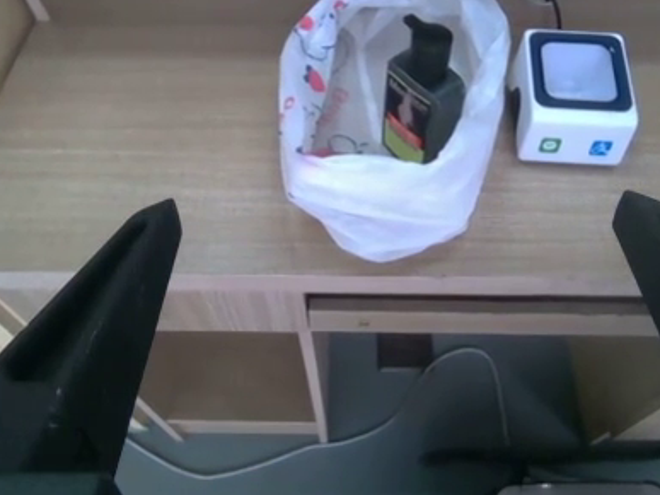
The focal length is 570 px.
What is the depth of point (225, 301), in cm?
53.2
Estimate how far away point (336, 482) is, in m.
1.046
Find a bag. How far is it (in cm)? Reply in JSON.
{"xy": [389, 203], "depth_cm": 42.5}
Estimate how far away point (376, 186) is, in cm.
41.4
